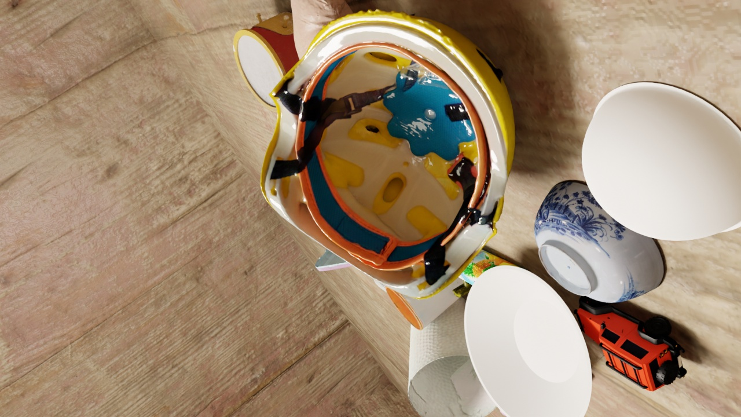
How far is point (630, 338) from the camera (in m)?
0.44
